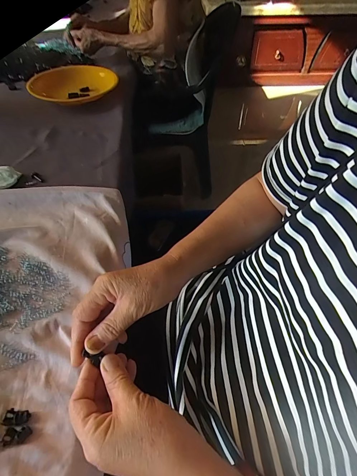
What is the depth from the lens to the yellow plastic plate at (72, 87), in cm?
79.8
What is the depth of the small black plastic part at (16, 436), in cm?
28.5
